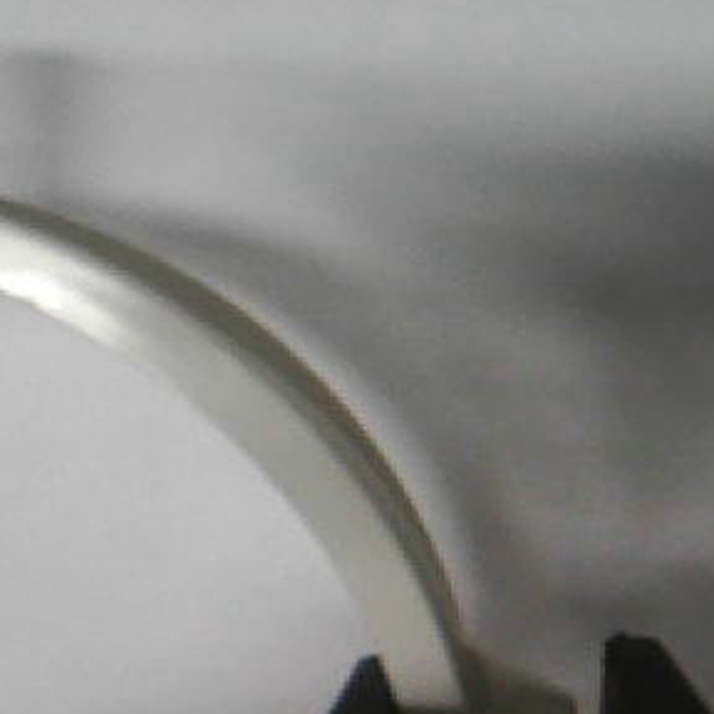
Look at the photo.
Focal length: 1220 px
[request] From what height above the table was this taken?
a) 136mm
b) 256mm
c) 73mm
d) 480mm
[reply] a
